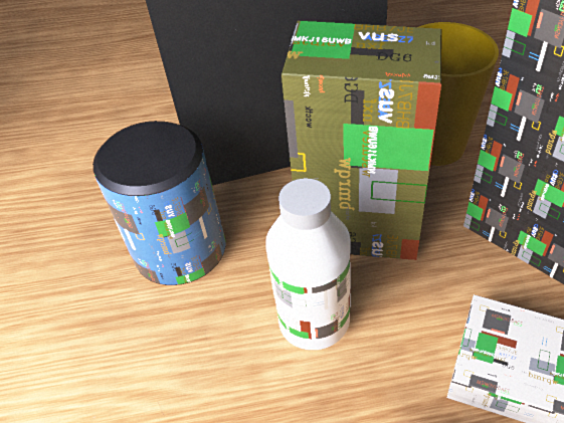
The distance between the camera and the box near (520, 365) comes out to 38 cm.
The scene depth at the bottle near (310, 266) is 36 cm.
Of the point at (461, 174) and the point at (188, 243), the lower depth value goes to the point at (188, 243).
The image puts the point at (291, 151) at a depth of 41 cm.
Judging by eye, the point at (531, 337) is 39 cm from the camera.
